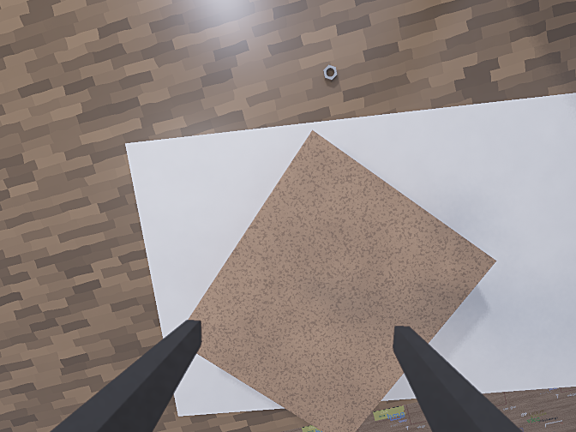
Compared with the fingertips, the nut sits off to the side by 31 mm to the right.
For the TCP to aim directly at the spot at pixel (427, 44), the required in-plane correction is 132 mm to the right and 217 mm up.
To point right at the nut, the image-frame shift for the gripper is up.
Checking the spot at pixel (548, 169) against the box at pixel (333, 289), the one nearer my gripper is the box.
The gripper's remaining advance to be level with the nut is 176 mm.
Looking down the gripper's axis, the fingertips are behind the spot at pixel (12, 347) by 186 mm.
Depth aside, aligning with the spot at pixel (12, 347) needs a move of 366 mm to the left and 130 mm down.
